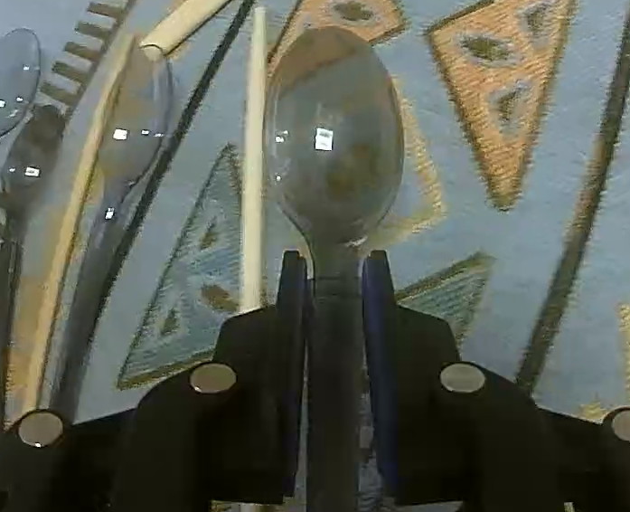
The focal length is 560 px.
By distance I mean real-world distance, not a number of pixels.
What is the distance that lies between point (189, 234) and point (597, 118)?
5.02 inches

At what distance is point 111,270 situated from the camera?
18.3 cm

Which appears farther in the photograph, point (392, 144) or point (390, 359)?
point (392, 144)

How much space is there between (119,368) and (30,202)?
84 mm

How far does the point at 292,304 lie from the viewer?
108 mm

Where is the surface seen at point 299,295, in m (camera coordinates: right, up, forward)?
(-0.003, -0.008, 0.111)

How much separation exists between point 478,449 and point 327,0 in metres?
0.15

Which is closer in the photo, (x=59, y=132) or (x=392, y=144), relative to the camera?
(x=392, y=144)

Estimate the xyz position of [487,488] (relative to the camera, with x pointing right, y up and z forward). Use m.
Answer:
(0.021, -0.031, 0.064)

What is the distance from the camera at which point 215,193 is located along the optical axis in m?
0.17

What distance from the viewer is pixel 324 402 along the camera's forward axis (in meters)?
0.12

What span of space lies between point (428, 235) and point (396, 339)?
2.27 inches

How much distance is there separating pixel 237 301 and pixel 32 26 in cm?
18.7

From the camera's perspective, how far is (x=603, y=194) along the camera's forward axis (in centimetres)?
13.1

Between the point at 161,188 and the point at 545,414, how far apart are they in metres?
0.14

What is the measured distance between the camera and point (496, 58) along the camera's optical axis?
14.9 cm

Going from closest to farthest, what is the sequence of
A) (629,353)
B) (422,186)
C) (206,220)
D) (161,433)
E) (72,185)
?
(161,433), (629,353), (422,186), (206,220), (72,185)

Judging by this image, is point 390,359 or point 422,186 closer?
point 390,359

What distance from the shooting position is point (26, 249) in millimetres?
202

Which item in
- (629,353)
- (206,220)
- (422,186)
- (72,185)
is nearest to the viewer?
(629,353)

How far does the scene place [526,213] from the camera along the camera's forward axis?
13.8 cm

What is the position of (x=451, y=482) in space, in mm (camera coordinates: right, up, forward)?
(19, -34, 75)

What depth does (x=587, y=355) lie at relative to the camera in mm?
126
